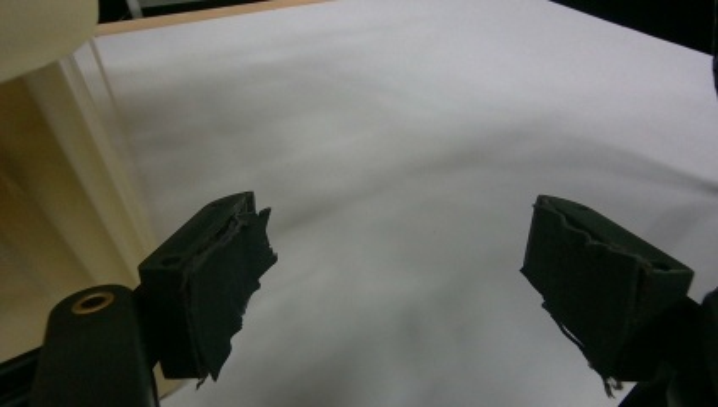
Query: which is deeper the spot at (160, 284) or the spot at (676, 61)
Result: spot at (676, 61)
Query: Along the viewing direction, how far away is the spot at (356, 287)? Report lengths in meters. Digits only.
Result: 0.190
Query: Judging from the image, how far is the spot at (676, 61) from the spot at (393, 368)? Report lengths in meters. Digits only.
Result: 0.499
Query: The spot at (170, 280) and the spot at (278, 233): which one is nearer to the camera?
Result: spot at (170, 280)
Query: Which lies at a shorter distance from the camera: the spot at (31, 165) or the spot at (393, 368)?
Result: spot at (31, 165)
